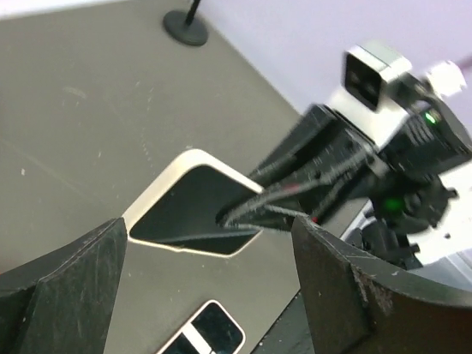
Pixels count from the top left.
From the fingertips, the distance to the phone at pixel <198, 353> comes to 0.348 m.
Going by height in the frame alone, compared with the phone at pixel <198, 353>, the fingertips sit higher.
